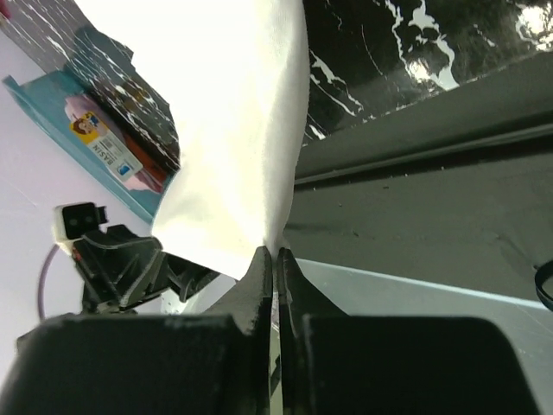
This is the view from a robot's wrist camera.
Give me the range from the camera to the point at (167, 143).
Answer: Approximately 513 mm.
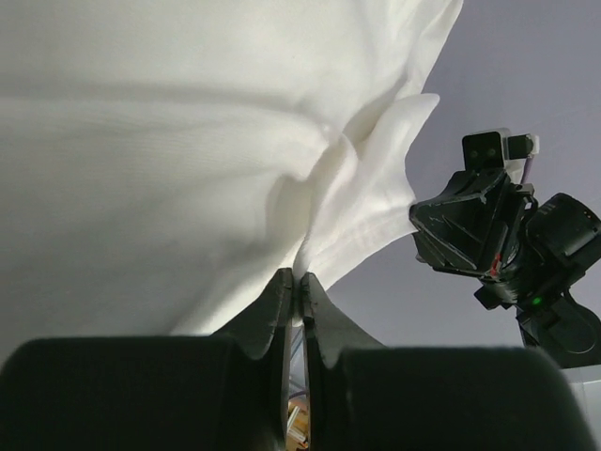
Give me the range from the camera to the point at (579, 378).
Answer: Approximately 363 mm.
